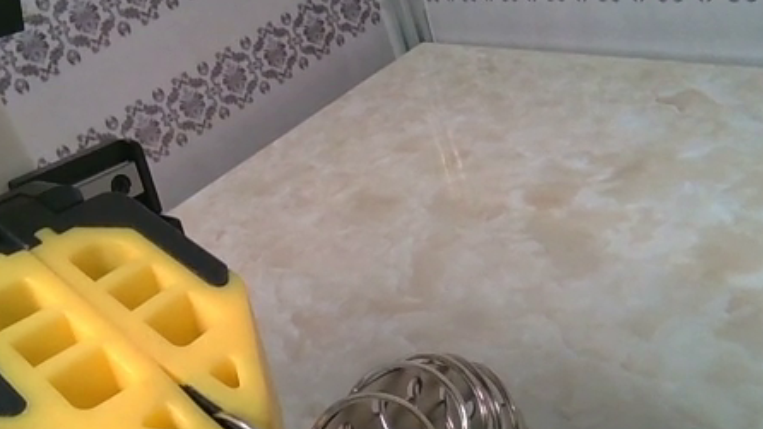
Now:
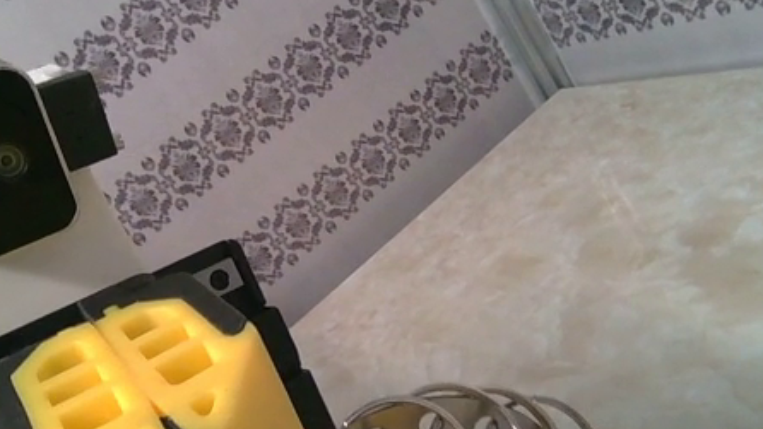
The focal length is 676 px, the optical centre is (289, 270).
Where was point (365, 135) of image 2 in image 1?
[230, 50]
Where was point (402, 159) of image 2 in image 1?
[264, 82]
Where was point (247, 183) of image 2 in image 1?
[99, 77]
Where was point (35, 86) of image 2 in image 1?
moved
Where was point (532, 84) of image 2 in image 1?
[397, 32]
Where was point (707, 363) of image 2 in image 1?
[542, 310]
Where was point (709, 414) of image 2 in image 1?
[541, 355]
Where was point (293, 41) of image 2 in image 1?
out of view
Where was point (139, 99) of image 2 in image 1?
out of view
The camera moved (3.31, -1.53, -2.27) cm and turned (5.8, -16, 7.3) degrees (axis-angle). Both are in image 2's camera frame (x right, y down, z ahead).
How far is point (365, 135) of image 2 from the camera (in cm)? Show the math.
Same point in image 1: (230, 50)
Lens distortion: small
With the camera's turn undone = (230, 50) rotated by (-5.8, 16, -7.3) degrees = (396, 119)
Shift in x = 396 - 365 = 31 px
Pixels from centre = 396 - 289 = 107 px
Depth = (focal length × move right - pixels from centre × move ahead) / shift = (676 × 3.31 - 107 × (-2.27)) / 31 = (2237.56 - (-242.89)) / 31 = 2480.45 / 31 = 80.0 cm
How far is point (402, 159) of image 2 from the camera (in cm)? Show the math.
Same point in image 1: (264, 82)
Lens distortion: small
With the camera's turn undone = (264, 82) rotated by (-5.8, 16, -7.3) degrees = (434, 143)
Shift in x = 434 - 402 = 32 px
Pixels from centre = 434 - 289 = 145 px
Depth = (focal length × move right - pixels from centre × move ahead) / shift = (676 × 3.31 - 145 × (-2.27)) / 32 = (2237.56 - (-329.15)) / 32 = 2566.71 / 32 = 80.2 cm
